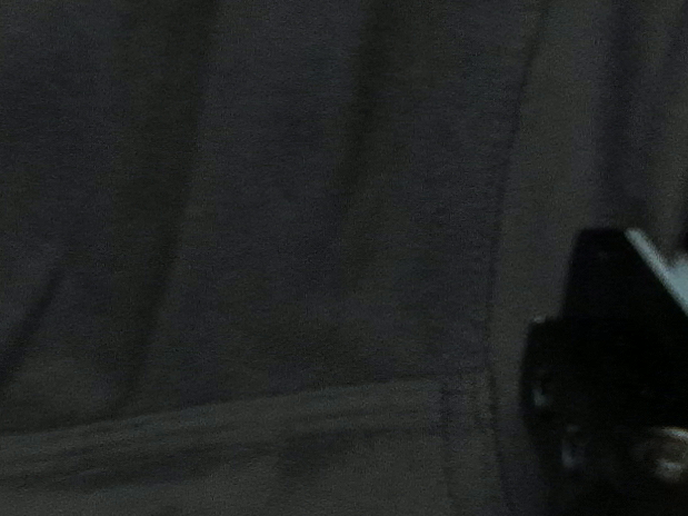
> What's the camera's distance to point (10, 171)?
Roughly 178 mm.
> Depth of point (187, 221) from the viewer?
I'd say 183 mm.
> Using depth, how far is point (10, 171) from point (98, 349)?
Straight line: 33 mm.
